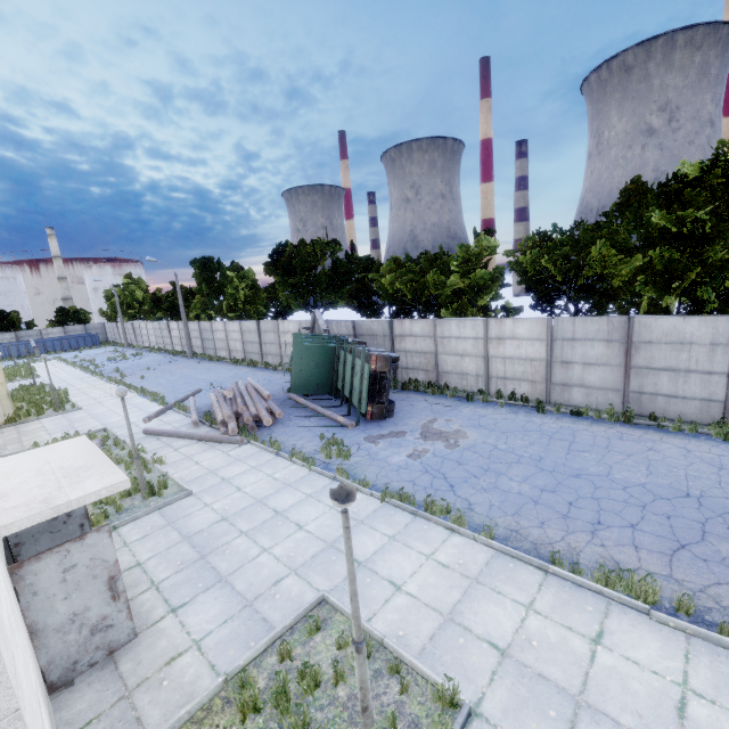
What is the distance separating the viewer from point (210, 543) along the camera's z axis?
8.60 metres

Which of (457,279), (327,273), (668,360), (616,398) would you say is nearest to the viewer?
(668,360)

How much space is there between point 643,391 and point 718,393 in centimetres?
200

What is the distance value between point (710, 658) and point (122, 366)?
144ft

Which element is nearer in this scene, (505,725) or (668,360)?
(505,725)

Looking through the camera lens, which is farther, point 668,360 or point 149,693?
point 668,360

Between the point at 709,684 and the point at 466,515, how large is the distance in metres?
4.53

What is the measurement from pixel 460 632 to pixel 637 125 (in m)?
93.2

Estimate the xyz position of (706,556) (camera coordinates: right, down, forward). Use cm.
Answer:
(656, 368, 698)

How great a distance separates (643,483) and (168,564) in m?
11.7

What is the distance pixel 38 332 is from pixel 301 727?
76746mm

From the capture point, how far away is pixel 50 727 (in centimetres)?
446

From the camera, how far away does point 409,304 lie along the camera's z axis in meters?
22.4

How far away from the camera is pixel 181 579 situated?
298 inches

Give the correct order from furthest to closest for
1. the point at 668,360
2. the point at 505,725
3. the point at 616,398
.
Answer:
the point at 616,398
the point at 668,360
the point at 505,725

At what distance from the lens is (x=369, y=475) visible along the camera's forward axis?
11.1 meters

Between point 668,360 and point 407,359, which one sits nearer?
point 668,360

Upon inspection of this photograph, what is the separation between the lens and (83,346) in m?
58.3

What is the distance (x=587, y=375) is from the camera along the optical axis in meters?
14.7

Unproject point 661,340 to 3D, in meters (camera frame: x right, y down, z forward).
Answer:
(10.44, -0.86, 12.82)

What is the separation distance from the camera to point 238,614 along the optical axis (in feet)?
21.7

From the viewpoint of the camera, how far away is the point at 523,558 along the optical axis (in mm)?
7223

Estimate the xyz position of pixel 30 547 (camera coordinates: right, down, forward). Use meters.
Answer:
(-6.29, 3.44, 6.86)
